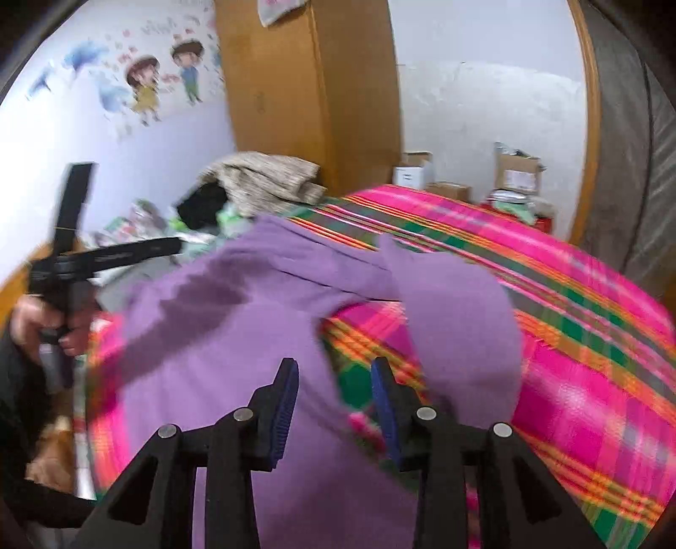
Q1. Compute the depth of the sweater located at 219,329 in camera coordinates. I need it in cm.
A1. ~26.5 cm

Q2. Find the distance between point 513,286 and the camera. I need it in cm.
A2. ~27.5 cm

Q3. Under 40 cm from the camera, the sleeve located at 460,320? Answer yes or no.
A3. yes

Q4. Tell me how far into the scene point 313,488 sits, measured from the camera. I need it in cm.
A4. ~13.6 cm

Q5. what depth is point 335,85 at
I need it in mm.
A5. ~768 mm

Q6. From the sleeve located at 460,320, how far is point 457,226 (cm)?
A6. ~29.8 cm

